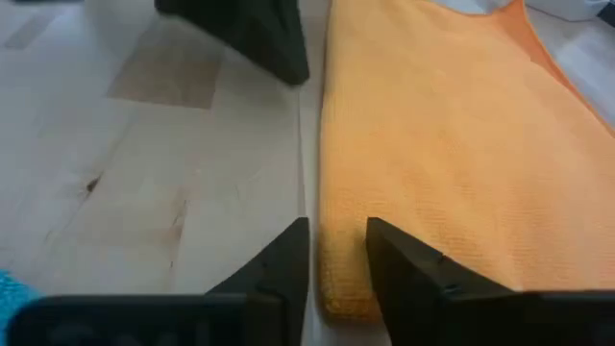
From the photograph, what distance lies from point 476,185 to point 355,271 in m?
0.079

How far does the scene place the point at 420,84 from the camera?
190 millimetres

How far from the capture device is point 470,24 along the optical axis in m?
0.269

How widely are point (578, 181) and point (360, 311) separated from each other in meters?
0.148

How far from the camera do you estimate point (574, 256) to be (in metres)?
0.129

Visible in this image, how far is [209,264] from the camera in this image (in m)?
0.093

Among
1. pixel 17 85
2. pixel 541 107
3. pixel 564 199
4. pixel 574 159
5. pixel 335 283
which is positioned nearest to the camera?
pixel 335 283

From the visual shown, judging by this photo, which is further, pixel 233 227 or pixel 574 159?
pixel 574 159

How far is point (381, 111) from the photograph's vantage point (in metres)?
0.161

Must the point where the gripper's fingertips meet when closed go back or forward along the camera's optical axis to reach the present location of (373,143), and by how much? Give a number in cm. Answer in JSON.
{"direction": "forward", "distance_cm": 3.4}

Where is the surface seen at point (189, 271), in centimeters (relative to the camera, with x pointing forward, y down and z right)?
(9.1, 2.9, -3.5)

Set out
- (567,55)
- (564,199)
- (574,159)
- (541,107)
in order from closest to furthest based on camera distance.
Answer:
(564,199)
(574,159)
(541,107)
(567,55)

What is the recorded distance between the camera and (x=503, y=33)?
0.274 meters

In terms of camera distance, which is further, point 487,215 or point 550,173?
point 550,173

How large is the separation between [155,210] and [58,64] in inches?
3.47

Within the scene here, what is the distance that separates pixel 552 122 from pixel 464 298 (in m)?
0.198

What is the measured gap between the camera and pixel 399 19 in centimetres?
23.6

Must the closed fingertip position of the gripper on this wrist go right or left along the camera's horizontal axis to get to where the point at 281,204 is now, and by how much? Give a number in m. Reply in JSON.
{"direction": "left", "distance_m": 0.020}

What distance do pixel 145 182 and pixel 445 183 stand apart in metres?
0.122

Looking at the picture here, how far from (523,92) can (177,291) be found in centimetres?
24.1

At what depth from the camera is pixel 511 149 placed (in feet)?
0.551

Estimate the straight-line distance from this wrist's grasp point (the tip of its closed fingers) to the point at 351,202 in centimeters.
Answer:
1.3

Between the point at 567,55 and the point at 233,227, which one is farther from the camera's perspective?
the point at 567,55

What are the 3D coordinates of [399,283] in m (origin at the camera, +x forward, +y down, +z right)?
(0.077, 0.027, 0.023)

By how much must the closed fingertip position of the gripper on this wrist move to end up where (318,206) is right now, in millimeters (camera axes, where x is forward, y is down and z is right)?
(7, -7, -7)

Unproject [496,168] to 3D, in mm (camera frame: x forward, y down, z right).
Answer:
(155, -3, 94)

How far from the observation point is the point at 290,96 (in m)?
0.154
